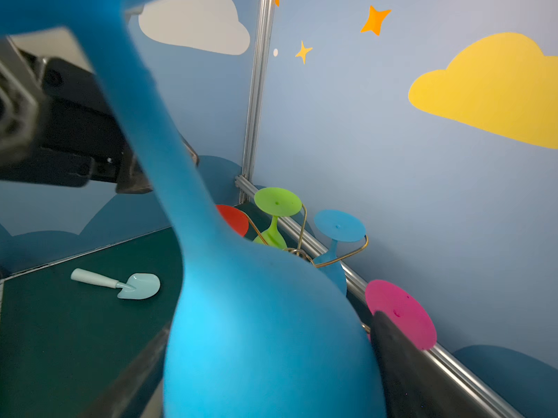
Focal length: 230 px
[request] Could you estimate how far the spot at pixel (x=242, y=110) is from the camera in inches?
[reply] 32.0 in
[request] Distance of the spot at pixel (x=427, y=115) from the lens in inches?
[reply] 18.0 in
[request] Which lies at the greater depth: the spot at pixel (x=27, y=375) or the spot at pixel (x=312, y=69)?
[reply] the spot at pixel (x=312, y=69)
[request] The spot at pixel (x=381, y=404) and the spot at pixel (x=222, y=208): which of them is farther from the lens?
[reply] the spot at pixel (x=222, y=208)
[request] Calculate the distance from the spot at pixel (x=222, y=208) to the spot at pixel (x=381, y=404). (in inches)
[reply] 11.4 in
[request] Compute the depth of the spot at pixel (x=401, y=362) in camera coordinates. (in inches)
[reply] 2.9 in
